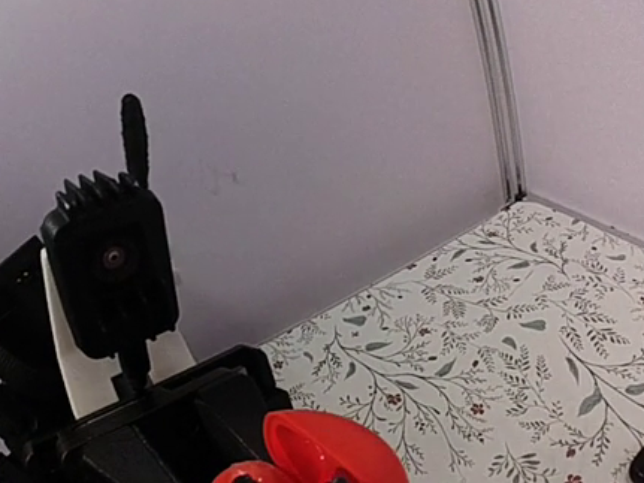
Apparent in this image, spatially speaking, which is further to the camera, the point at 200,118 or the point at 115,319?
the point at 200,118

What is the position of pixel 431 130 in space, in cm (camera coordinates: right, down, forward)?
(16.4, -16.4, 74.2)

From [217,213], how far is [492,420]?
409 millimetres

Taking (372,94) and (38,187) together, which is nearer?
(38,187)

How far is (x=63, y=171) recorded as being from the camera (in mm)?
537

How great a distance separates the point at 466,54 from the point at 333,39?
0.749 feet

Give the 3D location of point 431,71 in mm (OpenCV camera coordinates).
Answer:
(161, -246, 705)

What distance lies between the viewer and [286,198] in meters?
0.676

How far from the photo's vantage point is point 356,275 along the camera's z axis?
2.525 feet

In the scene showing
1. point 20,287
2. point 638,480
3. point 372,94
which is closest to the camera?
point 20,287

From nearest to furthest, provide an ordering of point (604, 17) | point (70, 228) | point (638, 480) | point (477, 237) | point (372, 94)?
point (70, 228), point (638, 480), point (604, 17), point (372, 94), point (477, 237)

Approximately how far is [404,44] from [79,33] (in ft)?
1.401

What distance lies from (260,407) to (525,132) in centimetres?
73.4

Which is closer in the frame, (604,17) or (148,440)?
(148,440)

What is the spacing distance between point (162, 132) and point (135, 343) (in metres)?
0.474

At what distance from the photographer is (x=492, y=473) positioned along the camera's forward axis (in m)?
0.408

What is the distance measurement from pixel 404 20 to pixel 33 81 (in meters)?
0.487

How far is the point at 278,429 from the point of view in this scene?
0.393 ft

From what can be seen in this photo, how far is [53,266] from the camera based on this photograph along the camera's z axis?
5.11 inches

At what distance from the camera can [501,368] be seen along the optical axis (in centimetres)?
50.9

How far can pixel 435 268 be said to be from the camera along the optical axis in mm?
698

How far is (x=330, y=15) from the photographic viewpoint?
614 millimetres

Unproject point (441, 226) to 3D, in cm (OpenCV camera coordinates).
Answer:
(19.3, -2.4, 81.2)
